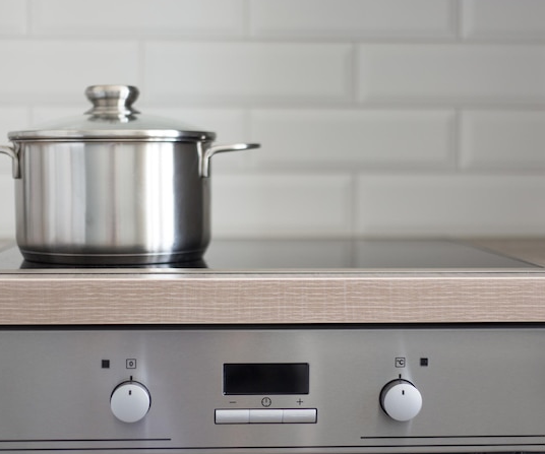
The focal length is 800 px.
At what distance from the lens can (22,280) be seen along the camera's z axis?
782 mm

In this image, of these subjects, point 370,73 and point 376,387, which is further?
point 370,73

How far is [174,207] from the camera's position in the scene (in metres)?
0.90

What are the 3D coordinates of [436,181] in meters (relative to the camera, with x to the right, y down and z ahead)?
(0.28, -0.08, 1.37)

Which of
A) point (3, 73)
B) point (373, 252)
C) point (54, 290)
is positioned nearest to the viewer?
point (54, 290)

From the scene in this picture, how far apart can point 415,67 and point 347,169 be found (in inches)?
8.1

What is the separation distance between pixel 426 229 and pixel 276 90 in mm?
348

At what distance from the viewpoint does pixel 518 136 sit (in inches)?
54.4

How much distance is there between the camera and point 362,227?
1.37 meters

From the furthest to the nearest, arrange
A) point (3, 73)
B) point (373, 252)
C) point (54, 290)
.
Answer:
point (3, 73) > point (373, 252) > point (54, 290)

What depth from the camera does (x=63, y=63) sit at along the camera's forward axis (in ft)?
4.34

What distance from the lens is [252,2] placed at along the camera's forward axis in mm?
1332

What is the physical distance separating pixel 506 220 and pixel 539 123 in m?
0.18

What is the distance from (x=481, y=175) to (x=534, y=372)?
61 centimetres

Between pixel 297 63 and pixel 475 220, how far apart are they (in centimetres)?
41

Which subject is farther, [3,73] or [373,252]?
[3,73]

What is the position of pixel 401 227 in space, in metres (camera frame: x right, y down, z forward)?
(0.22, 0.00, 1.38)

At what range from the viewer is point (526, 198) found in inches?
54.5

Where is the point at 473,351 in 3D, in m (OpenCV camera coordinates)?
(0.20, 0.13, 0.82)

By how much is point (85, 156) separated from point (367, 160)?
62cm

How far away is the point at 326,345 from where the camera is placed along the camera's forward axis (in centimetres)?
81

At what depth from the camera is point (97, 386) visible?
80cm
